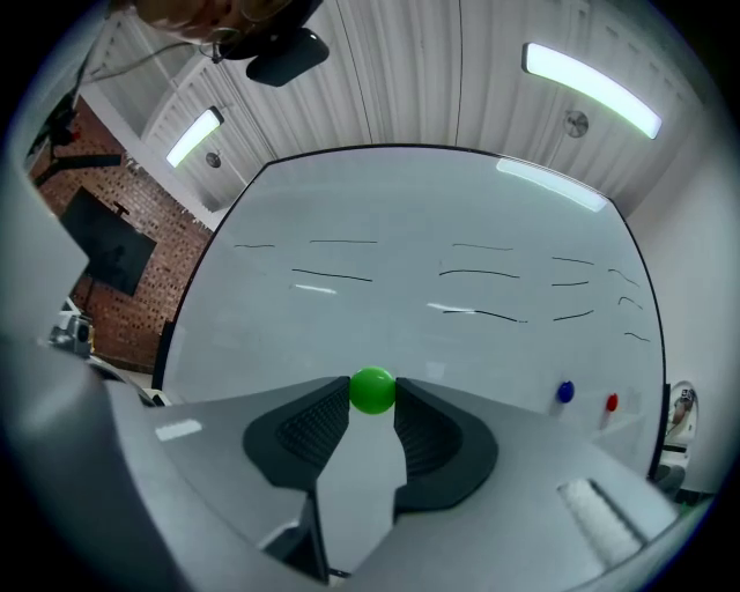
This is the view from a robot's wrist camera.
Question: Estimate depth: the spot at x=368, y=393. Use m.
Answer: 0.096

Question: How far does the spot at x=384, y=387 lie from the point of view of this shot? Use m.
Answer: 0.097

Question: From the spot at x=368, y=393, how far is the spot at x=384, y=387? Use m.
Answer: 0.010

